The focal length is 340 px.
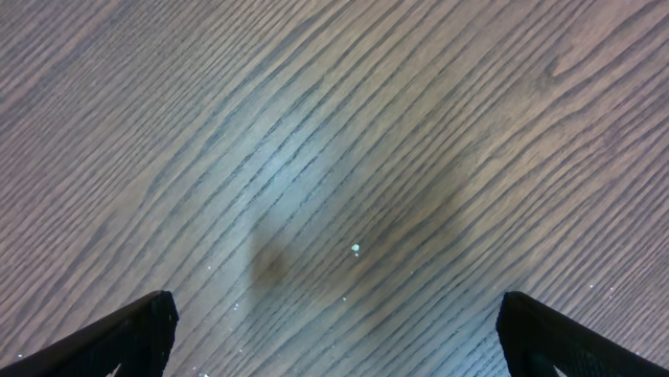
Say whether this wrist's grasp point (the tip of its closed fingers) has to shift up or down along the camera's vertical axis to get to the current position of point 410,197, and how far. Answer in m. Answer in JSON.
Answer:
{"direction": "up", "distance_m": 0.029}

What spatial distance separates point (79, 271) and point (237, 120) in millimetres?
127

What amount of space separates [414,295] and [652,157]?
0.158 metres

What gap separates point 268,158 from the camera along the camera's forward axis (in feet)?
0.642

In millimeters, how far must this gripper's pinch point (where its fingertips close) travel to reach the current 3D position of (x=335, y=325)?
107

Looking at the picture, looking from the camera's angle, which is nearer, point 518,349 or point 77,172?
point 518,349

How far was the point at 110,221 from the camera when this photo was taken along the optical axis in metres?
0.196

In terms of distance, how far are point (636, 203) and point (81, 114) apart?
1.071 feet

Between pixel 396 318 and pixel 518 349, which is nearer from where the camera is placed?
pixel 518 349

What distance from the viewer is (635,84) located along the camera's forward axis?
0.194m

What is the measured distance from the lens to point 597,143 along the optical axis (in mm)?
193

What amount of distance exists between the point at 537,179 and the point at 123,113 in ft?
0.799

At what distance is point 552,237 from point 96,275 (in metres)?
0.264

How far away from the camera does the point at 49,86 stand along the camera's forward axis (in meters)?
0.200

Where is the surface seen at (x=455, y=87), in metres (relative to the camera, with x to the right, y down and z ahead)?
(0.071, -0.057, 0.195)

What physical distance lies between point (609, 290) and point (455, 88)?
0.474ft

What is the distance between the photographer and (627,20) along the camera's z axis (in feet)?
0.639

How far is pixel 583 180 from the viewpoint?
0.192m

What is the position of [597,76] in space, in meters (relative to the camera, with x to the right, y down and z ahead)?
(0.154, -0.064, 0.194)

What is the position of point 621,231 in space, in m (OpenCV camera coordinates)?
(0.165, 0.026, 0.191)

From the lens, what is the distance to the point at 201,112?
0.197 meters

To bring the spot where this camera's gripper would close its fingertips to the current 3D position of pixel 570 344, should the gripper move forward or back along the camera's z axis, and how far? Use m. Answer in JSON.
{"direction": "back", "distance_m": 0.029}

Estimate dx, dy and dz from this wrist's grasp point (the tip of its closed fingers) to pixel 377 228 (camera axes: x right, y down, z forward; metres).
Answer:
(0.027, -0.011, 0.099)

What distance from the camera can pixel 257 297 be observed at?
19.3 cm
